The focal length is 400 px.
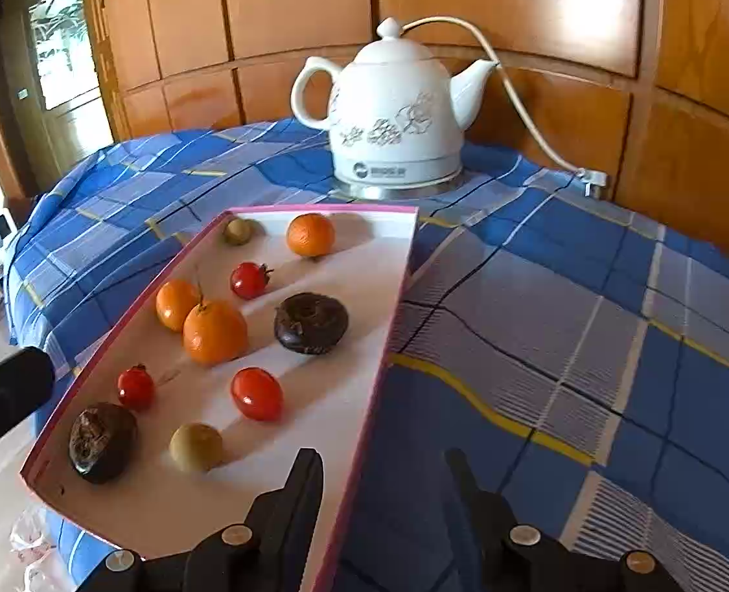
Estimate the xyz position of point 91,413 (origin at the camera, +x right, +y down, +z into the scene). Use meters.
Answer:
(-0.157, 0.060, 0.182)

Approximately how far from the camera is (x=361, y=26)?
1.744 ft

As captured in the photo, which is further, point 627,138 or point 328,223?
point 627,138

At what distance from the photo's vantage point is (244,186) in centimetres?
47.1

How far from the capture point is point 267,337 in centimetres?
26.0

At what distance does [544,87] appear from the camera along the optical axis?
42.5 cm

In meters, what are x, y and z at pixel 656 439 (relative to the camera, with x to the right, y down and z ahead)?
(0.173, 0.078, 0.177)

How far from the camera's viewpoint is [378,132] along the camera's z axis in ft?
1.240

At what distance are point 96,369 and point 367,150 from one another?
12.47 inches

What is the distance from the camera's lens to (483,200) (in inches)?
15.96

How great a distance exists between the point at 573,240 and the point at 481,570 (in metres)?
0.345

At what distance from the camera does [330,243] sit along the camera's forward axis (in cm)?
32.2

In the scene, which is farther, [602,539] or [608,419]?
[608,419]

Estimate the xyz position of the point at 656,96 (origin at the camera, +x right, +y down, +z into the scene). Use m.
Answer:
(0.336, -0.254, 0.336)

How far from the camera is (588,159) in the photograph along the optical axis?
0.439m

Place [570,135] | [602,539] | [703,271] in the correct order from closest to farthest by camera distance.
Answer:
[602,539]
[703,271]
[570,135]

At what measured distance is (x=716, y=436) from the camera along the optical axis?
0.170 metres

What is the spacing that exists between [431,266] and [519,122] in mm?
316

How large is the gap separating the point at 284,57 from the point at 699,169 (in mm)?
702

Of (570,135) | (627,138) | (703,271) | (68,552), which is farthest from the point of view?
(570,135)

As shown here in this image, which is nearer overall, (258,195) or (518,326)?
(518,326)

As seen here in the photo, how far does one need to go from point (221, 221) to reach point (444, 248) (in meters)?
0.208

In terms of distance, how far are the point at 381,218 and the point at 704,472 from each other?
0.311 m
